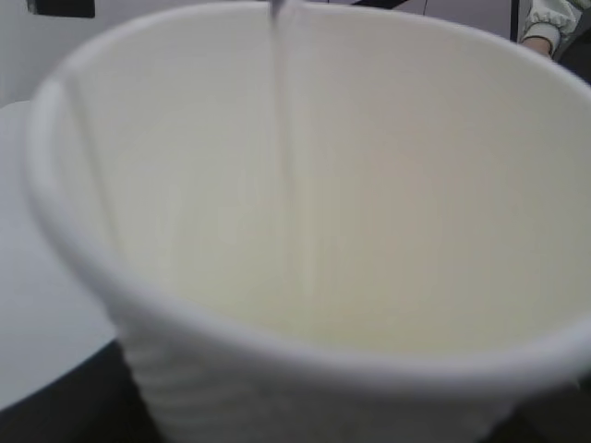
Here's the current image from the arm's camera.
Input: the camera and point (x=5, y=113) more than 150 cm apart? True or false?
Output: false
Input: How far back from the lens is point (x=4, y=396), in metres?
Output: 0.271 m
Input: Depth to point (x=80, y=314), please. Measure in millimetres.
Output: 330 mm
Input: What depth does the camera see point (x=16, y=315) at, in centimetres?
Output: 32.1 cm
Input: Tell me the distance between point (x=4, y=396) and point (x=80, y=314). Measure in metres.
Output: 0.071 m
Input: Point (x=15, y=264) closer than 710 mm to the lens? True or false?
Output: true
